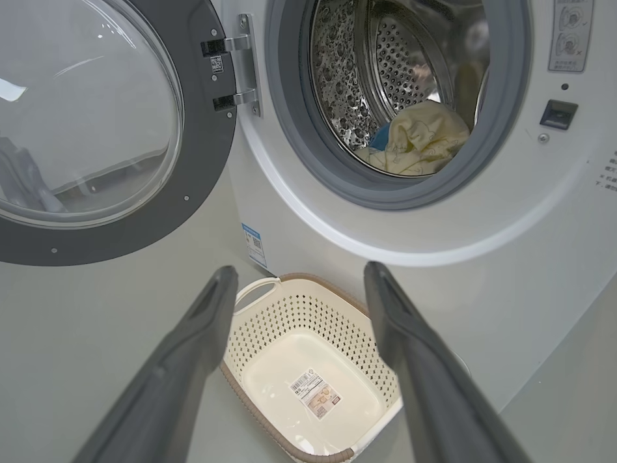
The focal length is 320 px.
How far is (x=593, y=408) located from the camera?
20.55 inches

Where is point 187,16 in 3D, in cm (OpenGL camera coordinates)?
(-15.2, 26.9, -39.1)

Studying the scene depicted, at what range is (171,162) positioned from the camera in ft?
1.537

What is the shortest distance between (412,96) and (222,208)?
2.208ft

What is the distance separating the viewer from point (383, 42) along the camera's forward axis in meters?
0.642

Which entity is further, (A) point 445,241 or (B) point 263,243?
(B) point 263,243

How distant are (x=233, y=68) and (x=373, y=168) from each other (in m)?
0.262

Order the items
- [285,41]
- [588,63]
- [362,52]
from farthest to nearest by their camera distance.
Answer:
[362,52] > [285,41] > [588,63]

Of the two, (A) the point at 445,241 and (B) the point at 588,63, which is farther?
(A) the point at 445,241

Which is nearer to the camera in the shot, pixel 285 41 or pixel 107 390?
pixel 285 41

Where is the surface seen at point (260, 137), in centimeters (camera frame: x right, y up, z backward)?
(-8.4, 16.4, -55.3)

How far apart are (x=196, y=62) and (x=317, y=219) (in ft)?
0.970

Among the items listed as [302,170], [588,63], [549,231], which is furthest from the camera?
[302,170]

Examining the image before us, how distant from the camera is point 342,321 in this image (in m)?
0.584

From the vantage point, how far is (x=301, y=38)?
0.452 m

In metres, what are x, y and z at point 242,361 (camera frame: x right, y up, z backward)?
(-0.122, -0.238, -0.588)

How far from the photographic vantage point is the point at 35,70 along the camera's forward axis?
0.331 m

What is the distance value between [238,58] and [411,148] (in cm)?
35.9

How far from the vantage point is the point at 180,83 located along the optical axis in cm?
42.2

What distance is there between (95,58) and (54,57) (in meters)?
0.040

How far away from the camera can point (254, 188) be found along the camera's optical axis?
626 mm

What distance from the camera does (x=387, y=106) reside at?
0.652m

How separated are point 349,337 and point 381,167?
307mm
